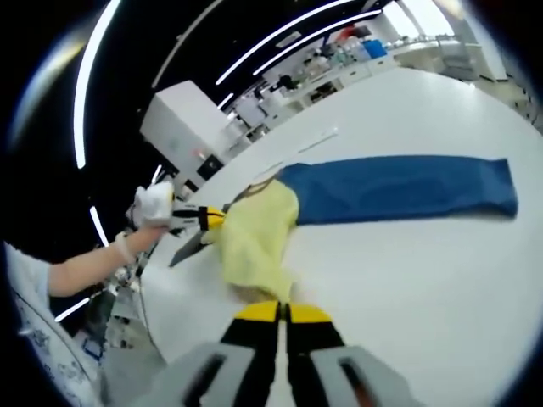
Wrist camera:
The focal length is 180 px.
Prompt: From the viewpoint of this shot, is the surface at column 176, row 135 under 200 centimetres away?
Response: No

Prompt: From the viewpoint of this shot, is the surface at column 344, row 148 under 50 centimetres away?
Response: Yes

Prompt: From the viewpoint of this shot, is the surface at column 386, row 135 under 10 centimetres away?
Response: No

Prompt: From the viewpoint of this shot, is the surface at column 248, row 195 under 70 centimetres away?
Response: Yes

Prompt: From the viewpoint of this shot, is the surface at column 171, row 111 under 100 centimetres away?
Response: No

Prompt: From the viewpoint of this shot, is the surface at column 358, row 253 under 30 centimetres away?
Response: Yes

